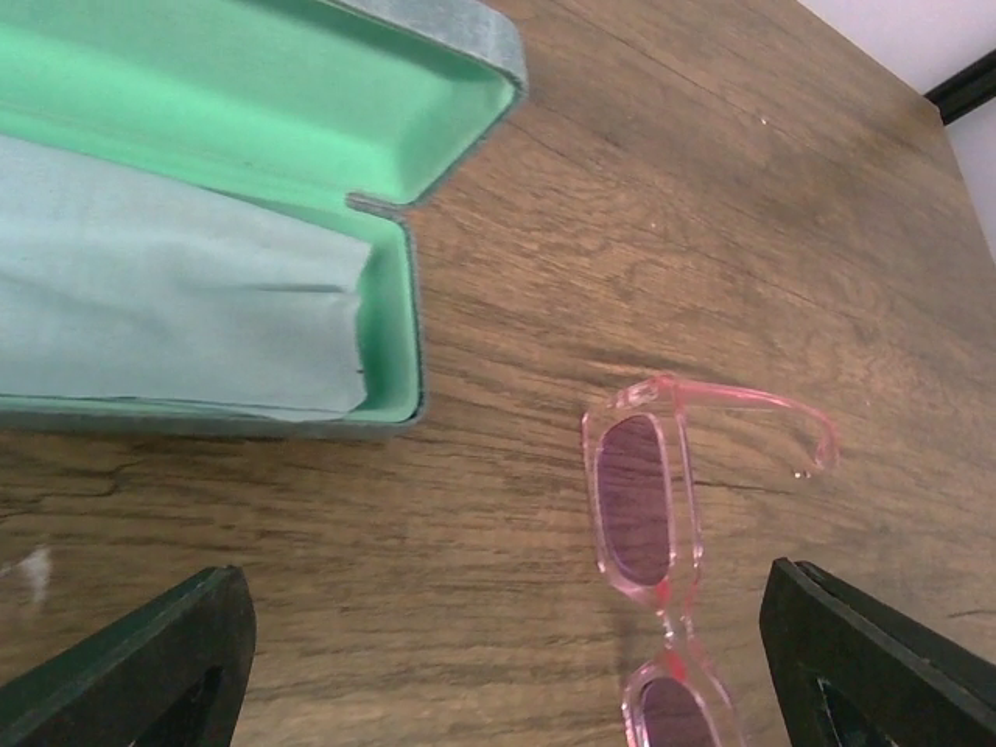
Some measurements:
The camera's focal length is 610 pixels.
- Approach-axis distance from fingertips to the case at 280,94, please.
- Something like 9.5 centimetres.
- Approach-axis distance from fingertips to the pale cloth at 156,296, please.
- Something like 7.4 centimetres.
- Approach-axis distance from fingertips to the sunglasses at 641,498, please.
- Something like 10.9 centimetres.
